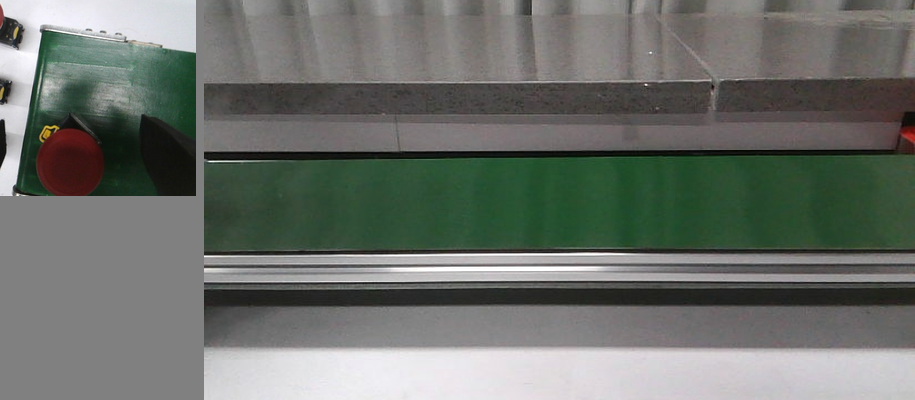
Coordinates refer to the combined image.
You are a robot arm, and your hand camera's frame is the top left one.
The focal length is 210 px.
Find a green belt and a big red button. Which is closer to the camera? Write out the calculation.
Green belt: pixel (127, 88), depth ~ 19.0 cm
Big red button: pixel (70, 163), depth ~ 12.0 cm
Depths: 12.0 < 19.0
Closer: big red button
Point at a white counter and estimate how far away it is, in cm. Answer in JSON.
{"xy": [76, 7], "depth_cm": 26.6}
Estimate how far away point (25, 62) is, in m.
0.27
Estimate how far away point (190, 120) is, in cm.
18.6
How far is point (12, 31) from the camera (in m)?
0.23
